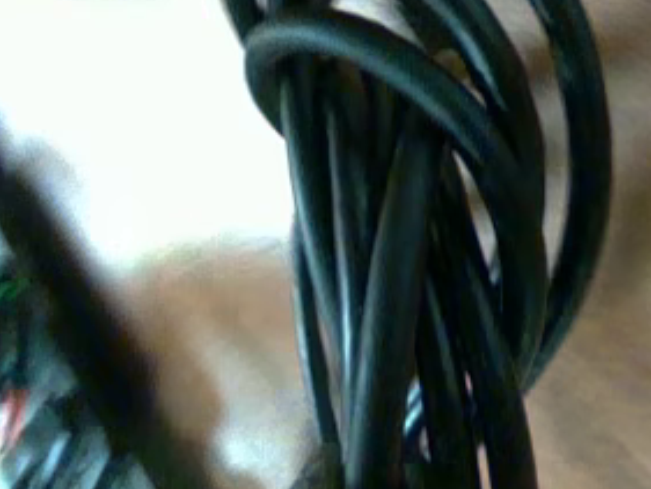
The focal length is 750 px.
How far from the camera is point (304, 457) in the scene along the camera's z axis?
0.850 feet

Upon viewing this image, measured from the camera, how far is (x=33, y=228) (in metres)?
0.38

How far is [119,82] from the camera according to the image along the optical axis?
320mm

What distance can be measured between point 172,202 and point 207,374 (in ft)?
0.22

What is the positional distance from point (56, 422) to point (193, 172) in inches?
4.99

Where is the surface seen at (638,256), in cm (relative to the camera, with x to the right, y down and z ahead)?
(7.4, 0.3, 17.2)

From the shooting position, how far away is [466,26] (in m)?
0.09

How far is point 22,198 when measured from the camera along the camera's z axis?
0.39 meters

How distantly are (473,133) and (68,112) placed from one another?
0.980 feet

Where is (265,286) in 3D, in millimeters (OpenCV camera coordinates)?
(-20, 14, 265)

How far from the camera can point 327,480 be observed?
0.08 metres

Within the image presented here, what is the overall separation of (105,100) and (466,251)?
0.26 m

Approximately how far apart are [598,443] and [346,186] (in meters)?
0.12

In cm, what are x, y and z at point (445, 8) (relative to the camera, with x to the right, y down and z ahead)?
(1.5, -3.0, 9.3)

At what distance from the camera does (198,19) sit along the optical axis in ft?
0.92

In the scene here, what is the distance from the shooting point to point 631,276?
0.17 m

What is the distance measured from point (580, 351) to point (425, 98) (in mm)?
117

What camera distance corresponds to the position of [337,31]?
92 mm
